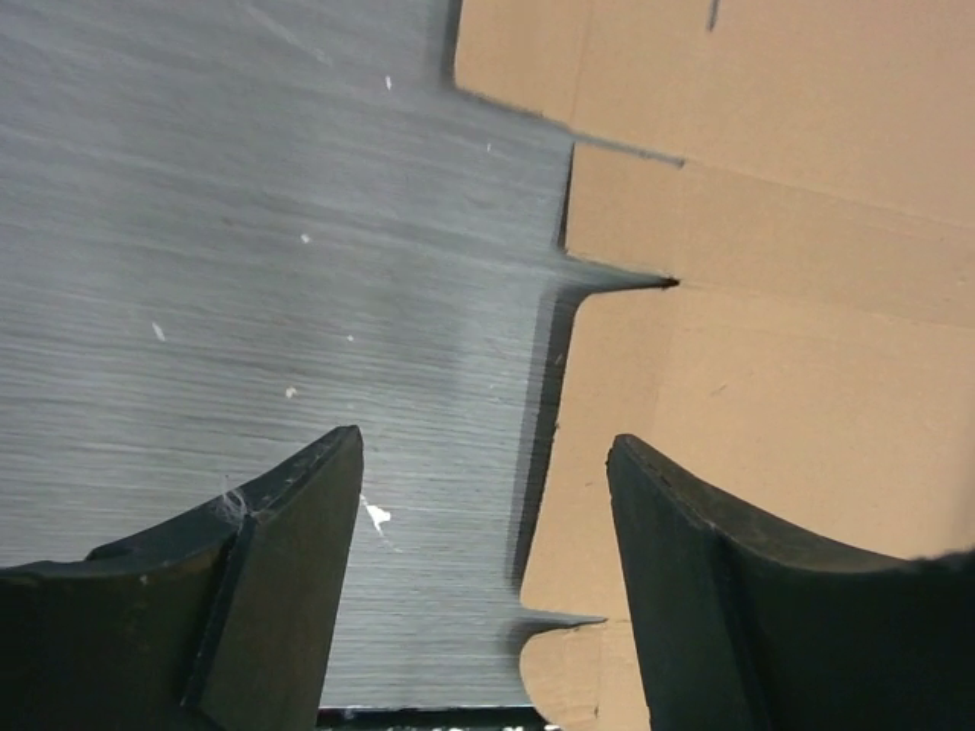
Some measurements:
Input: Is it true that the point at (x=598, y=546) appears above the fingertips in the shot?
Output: No.
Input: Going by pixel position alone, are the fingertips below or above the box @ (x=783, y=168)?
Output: The fingertips appear below the box @ (x=783, y=168) in the picture.
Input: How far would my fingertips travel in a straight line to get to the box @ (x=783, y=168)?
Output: It measures 248mm.
